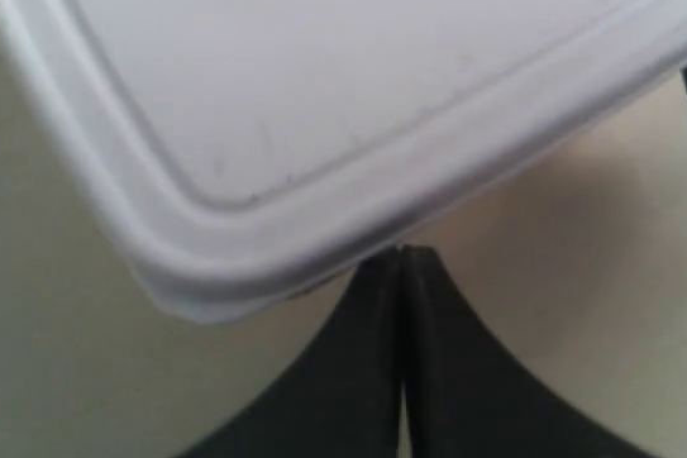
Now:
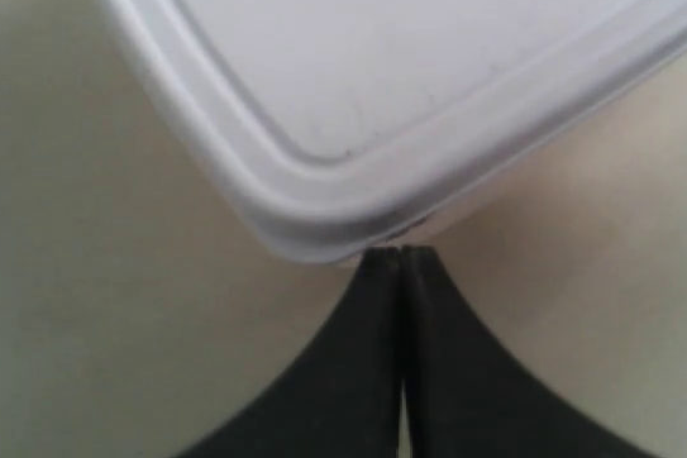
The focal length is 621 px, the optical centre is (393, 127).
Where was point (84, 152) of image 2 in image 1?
out of view
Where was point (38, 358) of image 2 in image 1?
out of view
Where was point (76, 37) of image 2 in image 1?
out of view
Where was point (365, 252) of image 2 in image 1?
on the gripper
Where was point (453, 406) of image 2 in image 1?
on the gripper
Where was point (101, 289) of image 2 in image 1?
out of view
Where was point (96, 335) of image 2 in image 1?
out of view
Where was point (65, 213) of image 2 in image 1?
out of view
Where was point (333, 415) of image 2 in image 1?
on the gripper
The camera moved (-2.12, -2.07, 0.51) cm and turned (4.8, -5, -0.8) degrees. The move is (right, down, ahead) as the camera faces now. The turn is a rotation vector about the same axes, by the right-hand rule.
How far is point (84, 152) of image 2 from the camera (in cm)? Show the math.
Match in image 1: out of view, so can't triangulate
Estimated depth ~ 19.6 cm
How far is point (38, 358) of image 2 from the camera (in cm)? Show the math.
Match in image 1: out of view, so can't triangulate
Estimated depth ~ 17.2 cm
